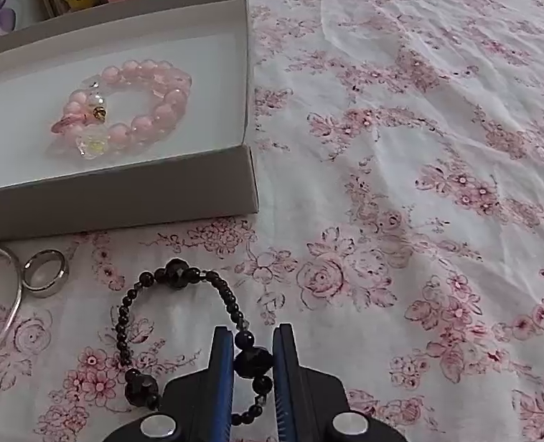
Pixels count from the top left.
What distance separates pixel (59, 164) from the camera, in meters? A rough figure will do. Close to 0.22 meters.
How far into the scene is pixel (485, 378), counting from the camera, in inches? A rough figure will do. Around 5 inches.
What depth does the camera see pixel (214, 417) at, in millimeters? Looks like 78 millimeters.
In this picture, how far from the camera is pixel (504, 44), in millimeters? It's 266 millimeters away.
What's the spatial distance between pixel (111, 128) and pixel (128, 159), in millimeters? The distance is about 20 millimeters.
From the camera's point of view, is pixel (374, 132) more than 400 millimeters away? No.
